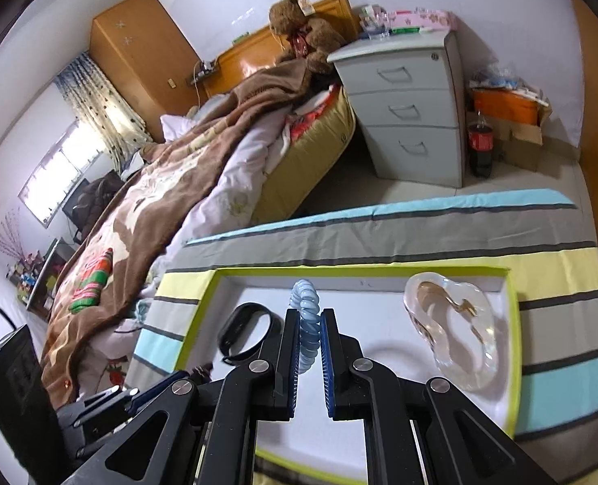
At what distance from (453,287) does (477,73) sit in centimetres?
111.4

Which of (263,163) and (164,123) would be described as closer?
(263,163)

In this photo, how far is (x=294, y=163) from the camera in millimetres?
750

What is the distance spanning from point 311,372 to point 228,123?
0.977 meters

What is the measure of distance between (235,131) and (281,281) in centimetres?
64.1

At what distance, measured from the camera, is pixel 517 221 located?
0.554 ft

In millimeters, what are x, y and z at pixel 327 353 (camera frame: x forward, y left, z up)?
(85, -10, -41)

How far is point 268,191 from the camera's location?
2.306 feet

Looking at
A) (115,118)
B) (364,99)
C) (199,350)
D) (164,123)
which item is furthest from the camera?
(115,118)

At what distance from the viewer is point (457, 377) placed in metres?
0.103

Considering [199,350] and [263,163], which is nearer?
[199,350]

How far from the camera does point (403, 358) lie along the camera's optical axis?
155mm

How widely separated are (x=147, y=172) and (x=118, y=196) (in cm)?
33.5

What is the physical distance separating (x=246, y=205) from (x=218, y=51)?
1671 millimetres

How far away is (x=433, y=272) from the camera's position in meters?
0.159

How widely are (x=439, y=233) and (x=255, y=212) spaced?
0.528 metres

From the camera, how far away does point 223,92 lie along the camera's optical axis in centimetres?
166.8

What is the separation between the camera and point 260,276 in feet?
0.798

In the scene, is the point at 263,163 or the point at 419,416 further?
the point at 263,163

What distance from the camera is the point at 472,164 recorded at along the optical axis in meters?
0.772

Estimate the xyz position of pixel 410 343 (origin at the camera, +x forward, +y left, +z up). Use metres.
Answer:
(0.160, -0.082, -0.074)

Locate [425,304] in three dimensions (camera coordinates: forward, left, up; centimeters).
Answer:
(14.4, -8.3, -4.0)

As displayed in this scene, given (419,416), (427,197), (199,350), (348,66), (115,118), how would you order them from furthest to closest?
(115,118) > (427,197) > (348,66) > (199,350) > (419,416)
